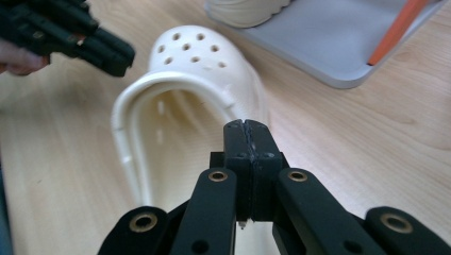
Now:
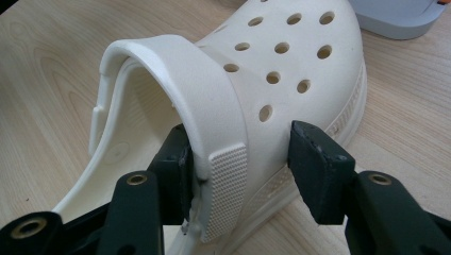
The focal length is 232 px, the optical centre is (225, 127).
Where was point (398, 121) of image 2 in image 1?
[321, 153]
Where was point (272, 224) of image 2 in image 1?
hidden
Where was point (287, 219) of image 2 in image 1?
hidden
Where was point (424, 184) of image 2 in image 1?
hidden
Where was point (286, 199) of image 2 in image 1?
hidden
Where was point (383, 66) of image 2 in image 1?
[321, 108]
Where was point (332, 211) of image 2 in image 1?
on the gripper
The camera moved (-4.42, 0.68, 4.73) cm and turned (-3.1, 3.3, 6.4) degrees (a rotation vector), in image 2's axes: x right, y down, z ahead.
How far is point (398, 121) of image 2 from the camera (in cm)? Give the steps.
Match in image 1: (321, 153)
Lens distortion: small
With the camera's turn undone = (321, 153) rotated by (3.1, -3.3, -6.4) degrees = (307, 130)
Disparity in x = 307 - 398 = -91 px
Pixels from centre = 307 - 225 = 82 px
Depth = (focal length · move right - pixels from centre · move ahead) / disparity = (232 · (-4.42) - 82 · 4.73) / (-91) = (-1025.44 - 387.86) / (-91) = -1413.3 / (-91) = 15.5 cm
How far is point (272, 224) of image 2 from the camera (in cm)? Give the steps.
Match in image 1: hidden, so can't triangulate
Estimated depth ≈ 14.7 cm
